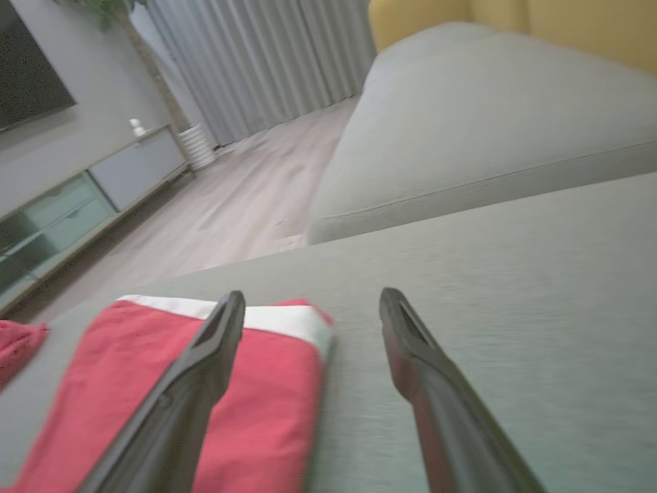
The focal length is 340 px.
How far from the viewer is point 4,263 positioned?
1587mm

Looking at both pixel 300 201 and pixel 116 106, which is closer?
pixel 300 201

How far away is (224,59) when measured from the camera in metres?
3.471

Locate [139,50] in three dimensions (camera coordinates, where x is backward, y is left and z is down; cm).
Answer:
(-291.7, 163.0, -169.8)

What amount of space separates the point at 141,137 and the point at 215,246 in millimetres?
1517

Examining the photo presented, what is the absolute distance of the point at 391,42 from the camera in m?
2.401

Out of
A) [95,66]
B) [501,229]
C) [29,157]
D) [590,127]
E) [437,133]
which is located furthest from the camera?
[95,66]

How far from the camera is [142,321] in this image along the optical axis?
213 millimetres

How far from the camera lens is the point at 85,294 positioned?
5.330ft

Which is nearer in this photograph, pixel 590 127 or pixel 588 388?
pixel 588 388

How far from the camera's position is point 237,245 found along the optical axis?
1.431 meters

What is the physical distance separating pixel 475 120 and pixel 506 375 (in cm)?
47.1

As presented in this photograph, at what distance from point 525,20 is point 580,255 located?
1394 mm

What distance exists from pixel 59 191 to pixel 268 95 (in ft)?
7.635

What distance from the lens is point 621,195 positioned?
0.263m

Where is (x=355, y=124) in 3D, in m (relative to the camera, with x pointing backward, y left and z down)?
(-0.851, -0.064, -0.293)

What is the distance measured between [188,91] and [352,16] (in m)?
1.798

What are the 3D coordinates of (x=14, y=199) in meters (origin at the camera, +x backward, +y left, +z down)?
(-1.885, 1.876, -0.287)

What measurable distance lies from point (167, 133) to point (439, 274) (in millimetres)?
3004

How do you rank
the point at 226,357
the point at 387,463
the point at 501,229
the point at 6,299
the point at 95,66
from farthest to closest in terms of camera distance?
the point at 95,66 > the point at 6,299 > the point at 501,229 > the point at 387,463 > the point at 226,357

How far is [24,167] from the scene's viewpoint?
1975mm

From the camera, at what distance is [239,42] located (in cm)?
336.6
